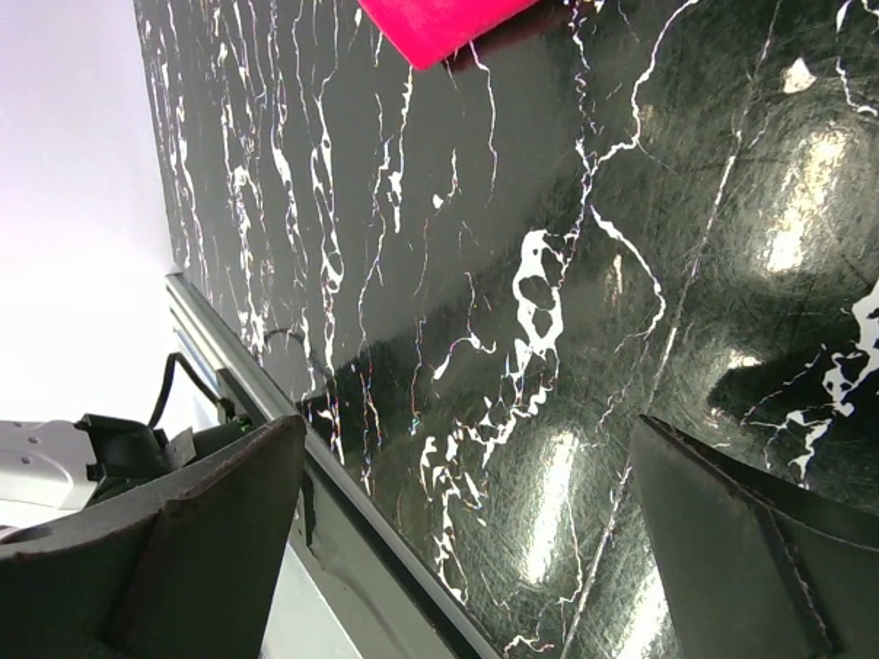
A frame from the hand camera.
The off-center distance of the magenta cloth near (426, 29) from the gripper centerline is 13 mm left.
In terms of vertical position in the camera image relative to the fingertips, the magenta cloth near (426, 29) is further up.
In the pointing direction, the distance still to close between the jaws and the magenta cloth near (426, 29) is 119 mm.
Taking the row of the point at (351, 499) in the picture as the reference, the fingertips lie above it.
